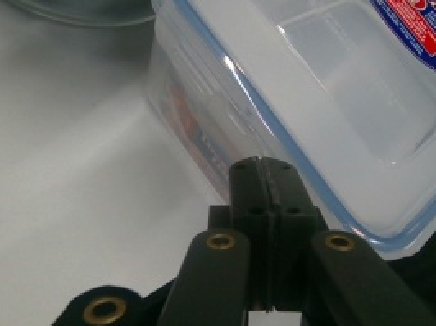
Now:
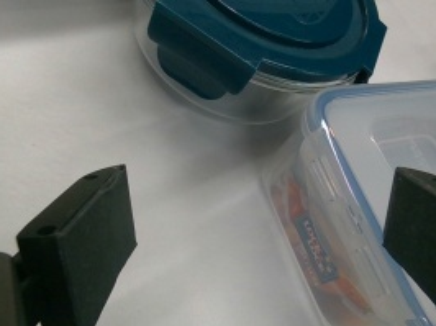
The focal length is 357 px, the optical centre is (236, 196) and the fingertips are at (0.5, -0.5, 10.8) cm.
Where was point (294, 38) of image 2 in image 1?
out of view
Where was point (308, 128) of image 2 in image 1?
[157, 3]
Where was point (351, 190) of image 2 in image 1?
[235, 79]
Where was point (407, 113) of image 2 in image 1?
out of view
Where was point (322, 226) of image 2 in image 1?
[214, 136]
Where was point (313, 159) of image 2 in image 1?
[174, 47]
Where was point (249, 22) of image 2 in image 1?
out of view
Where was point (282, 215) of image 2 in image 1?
[180, 135]
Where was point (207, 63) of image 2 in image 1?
out of view
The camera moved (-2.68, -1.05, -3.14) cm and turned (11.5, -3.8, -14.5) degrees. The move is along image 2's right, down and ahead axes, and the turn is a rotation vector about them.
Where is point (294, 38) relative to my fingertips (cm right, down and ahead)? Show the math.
Match in image 1: out of view, so can't triangulate
Depth by eye ≈ 17.0 cm
Right of the camera = (x - centre x) * depth / focal length = (294 - 236) * 17.0 / 357 = 2.8 cm
Down from the camera = (y - centre y) * depth / focal length = (38 - 196) * 17.0 / 357 = -7.5 cm
From the fingertips = (right, down, depth) - fingertips = (2.8, -7.5, 17.0) - (0.5, -0.5, 10.8) = (2.3, -7.0, 6.2) cm
Would the fingertips close on that exact spot? no
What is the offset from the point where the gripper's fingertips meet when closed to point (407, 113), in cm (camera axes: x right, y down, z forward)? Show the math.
Match in image 1: out of view, so can't triangulate
Depth by eye ≈ 18.4 cm
Right of the camera = (x - centre x) * depth / focal length = (407 - 236) * 18.4 / 357 = 8.8 cm
Down from the camera = (y - centre y) * depth / focal length = (113 - 196) * 18.4 / 357 = -4.3 cm
From the fingertips = (right, down, depth) - fingertips = (8.8, -4.3, 18.4) - (0.5, -0.5, 10.8) = (8.3, -3.8, 7.6) cm
Would the fingertips close on that exact spot? no
